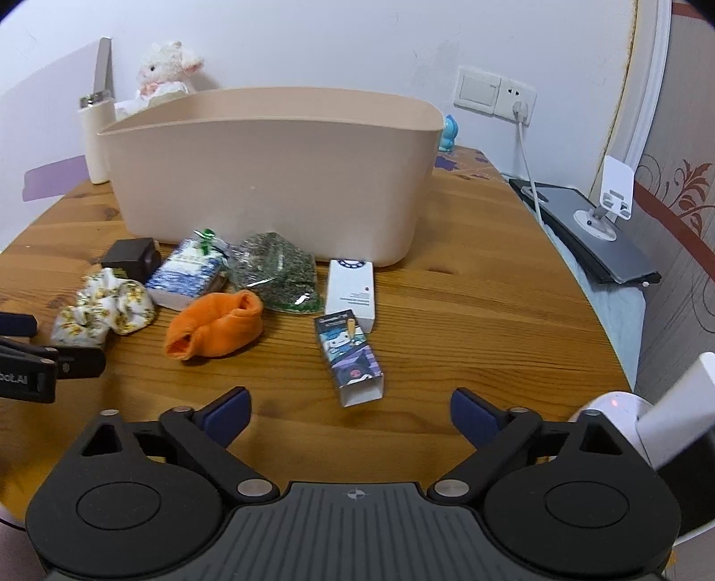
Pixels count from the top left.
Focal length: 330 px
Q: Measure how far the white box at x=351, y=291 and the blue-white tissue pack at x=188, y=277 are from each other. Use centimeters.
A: That's roughly 11.5 cm.
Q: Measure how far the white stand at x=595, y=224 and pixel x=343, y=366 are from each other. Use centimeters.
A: That's roughly 59.4 cm.
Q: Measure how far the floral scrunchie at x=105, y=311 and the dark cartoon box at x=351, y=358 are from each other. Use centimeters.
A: That's roughly 17.1 cm.
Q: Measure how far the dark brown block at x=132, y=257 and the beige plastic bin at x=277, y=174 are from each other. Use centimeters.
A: That's roughly 12.6 cm.
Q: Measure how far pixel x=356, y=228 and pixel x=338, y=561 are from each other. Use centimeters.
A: That's roughly 21.5 cm.
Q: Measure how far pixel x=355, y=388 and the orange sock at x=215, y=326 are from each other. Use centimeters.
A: That's roughly 8.9 cm.
